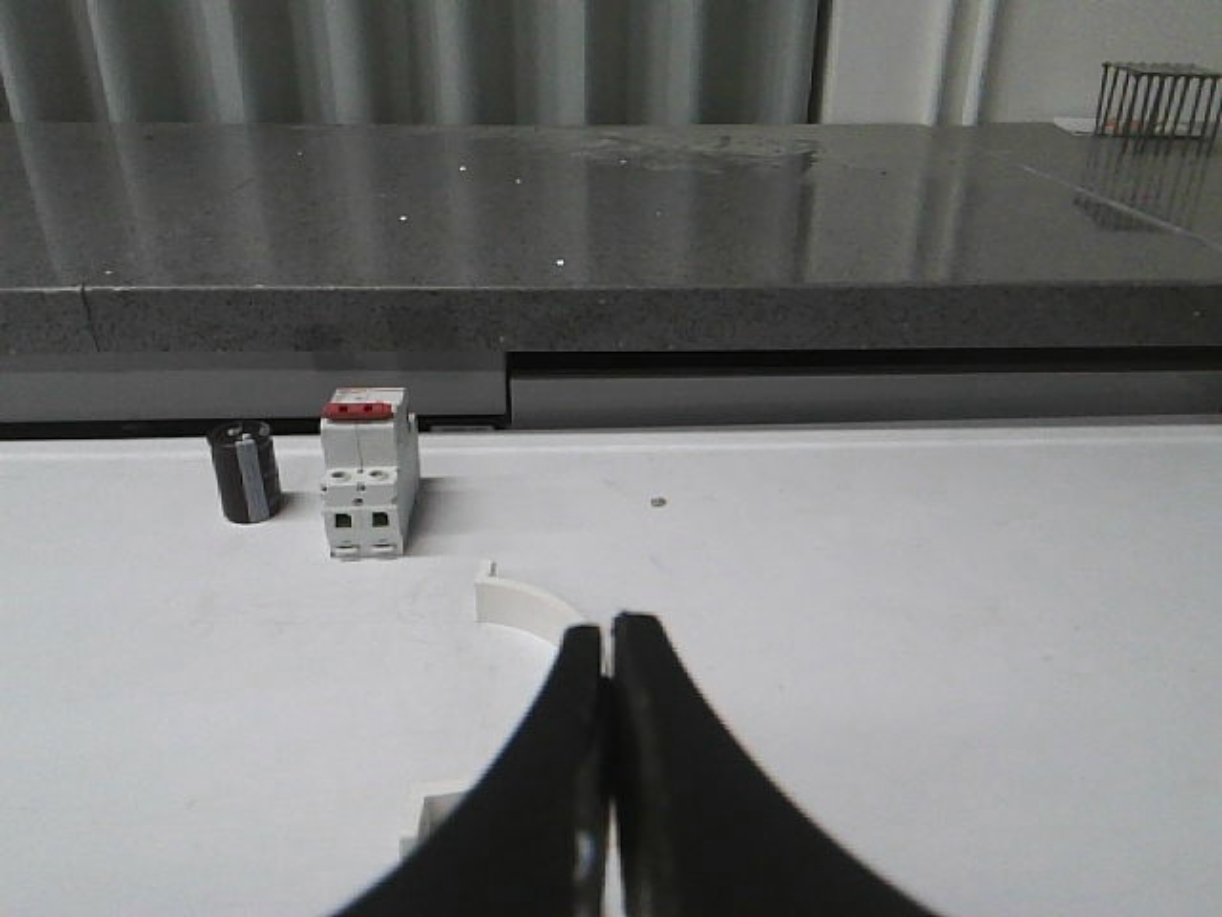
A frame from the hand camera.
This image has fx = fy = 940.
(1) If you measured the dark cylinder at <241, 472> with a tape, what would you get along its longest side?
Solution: Roughly 51 mm.
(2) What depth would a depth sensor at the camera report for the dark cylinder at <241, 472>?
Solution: Roughly 469 mm.
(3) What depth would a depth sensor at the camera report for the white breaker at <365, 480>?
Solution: Roughly 436 mm.
